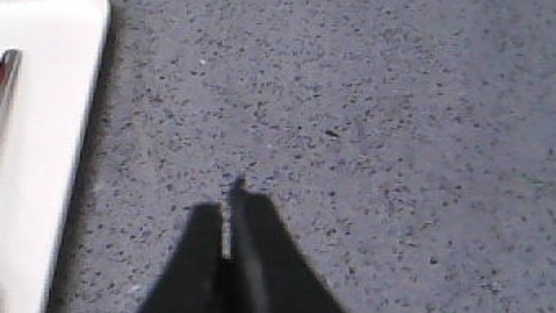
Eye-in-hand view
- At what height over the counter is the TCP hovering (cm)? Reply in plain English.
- To bring its tips level with the counter, the hand must descend 16.4 cm.
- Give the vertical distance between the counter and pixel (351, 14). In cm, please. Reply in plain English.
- Measured up from the counter, pixel (351, 14) is at 0.0 cm.
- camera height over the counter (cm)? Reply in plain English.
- The camera is 26.3 cm above the counter.
